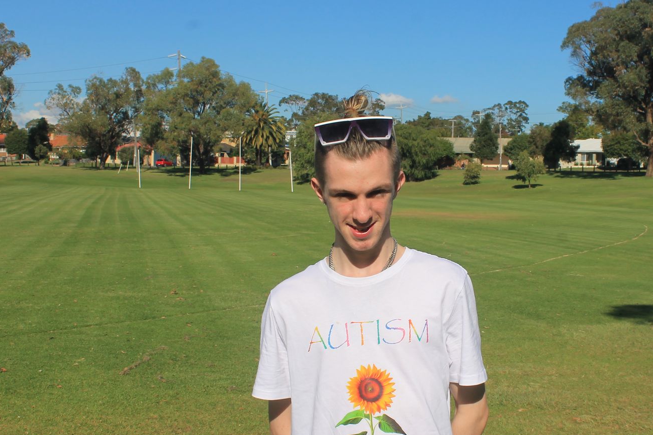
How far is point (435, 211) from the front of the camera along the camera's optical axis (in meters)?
33.4

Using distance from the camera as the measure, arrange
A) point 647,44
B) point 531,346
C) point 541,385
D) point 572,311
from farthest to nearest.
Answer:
point 647,44, point 572,311, point 531,346, point 541,385

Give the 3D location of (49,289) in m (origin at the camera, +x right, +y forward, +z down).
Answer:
(-4.64, 12.12, 1.22)

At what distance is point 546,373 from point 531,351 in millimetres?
876

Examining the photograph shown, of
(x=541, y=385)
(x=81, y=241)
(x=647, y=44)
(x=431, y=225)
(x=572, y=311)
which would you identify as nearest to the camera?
(x=541, y=385)

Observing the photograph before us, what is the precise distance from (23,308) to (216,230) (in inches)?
507

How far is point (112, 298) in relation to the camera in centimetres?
1152

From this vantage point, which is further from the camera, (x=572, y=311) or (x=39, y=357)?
(x=572, y=311)

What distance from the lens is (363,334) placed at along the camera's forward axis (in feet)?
7.02

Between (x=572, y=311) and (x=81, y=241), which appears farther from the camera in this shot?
(x=81, y=241)

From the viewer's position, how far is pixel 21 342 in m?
8.62

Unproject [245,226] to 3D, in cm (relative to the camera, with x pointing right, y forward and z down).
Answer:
(-283, 2497, 32)

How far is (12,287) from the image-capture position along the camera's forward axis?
12.3 metres

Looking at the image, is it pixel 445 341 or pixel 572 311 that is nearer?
pixel 445 341

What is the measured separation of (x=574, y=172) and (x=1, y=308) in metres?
69.5

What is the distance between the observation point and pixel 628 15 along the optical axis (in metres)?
59.7

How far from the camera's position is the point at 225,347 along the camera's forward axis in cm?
859

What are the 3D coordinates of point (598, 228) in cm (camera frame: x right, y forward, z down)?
(976, 2493, 40)

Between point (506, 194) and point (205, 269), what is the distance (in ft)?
151

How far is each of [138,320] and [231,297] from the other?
213 cm

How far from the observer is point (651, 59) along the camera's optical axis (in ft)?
196

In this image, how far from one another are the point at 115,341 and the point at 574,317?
6424 millimetres

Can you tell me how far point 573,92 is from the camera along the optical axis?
62.2 meters
